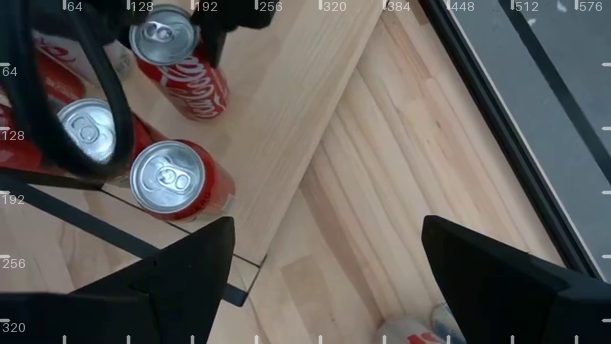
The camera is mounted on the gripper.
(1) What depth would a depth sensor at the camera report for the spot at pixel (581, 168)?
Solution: 132.5 cm.
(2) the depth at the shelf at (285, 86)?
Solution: 37.7 cm.
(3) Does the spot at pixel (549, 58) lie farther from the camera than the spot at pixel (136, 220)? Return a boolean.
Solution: True
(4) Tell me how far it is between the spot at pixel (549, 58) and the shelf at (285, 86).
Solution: 158.9 cm.
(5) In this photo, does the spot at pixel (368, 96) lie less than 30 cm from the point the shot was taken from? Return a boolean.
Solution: False
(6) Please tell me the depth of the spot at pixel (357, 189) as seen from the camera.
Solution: 40.5 cm.
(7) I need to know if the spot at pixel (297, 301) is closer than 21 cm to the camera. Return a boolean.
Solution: False
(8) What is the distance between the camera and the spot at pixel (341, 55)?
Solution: 38.8 cm.
